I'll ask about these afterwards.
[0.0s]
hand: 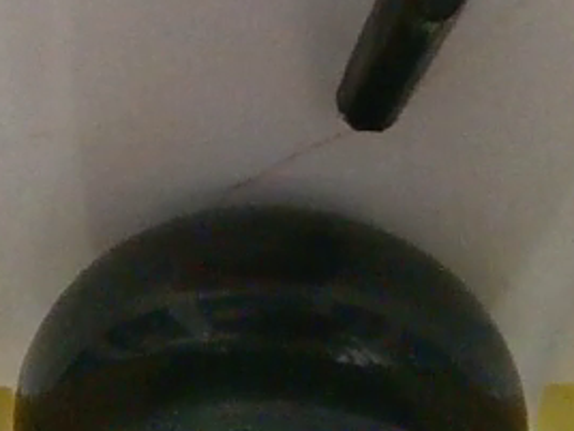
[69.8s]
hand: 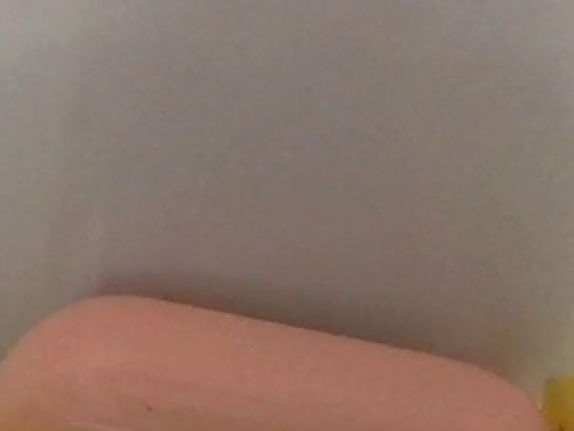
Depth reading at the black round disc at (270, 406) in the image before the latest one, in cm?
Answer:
7.1 centimetres
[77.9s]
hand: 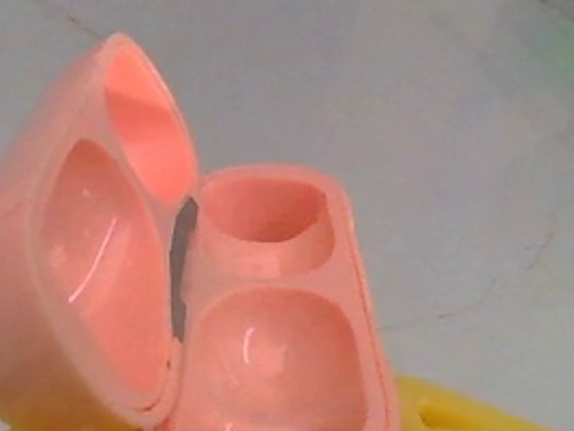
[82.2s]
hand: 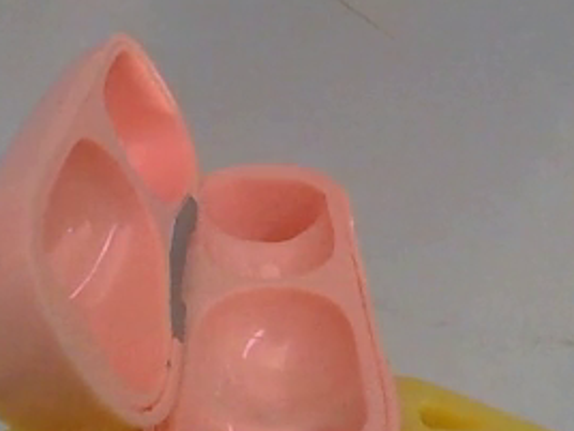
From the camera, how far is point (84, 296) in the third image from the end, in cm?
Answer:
9.4 centimetres
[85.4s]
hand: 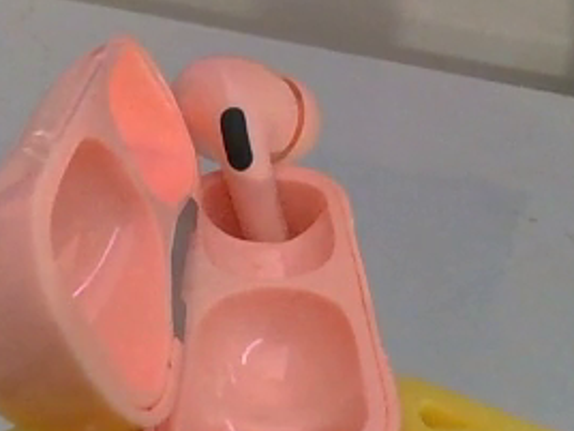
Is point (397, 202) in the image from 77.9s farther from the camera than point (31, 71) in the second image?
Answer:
yes
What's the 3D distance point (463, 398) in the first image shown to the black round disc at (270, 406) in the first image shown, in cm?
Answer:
1.7 centimetres
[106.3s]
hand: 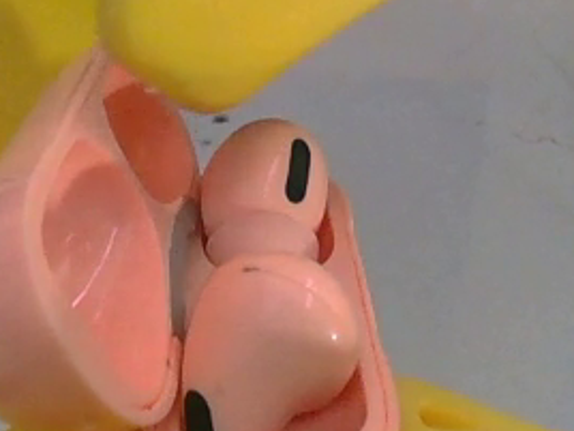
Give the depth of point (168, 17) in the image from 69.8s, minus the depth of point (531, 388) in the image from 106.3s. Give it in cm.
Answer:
-26.2 centimetres
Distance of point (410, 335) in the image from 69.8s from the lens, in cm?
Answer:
9.8 centimetres
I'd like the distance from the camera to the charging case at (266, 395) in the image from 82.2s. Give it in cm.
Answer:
7.6 centimetres
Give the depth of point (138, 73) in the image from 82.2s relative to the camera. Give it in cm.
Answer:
10.3 centimetres
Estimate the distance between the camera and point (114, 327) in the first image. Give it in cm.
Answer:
7.2 centimetres
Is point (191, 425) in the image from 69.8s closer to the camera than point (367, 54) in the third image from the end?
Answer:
yes
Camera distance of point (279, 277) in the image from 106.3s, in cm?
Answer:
7.2 centimetres
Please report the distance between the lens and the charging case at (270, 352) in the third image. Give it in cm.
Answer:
8.1 centimetres
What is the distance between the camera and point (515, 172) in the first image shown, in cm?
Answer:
8.0 centimetres
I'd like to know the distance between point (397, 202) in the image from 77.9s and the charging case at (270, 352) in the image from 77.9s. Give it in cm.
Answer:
23.6 centimetres
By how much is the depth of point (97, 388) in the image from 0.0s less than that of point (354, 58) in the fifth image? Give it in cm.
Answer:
56.0 centimetres
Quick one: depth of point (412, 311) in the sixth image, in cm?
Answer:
37.5 centimetres
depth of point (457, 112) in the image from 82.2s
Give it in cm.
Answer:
29.5 centimetres
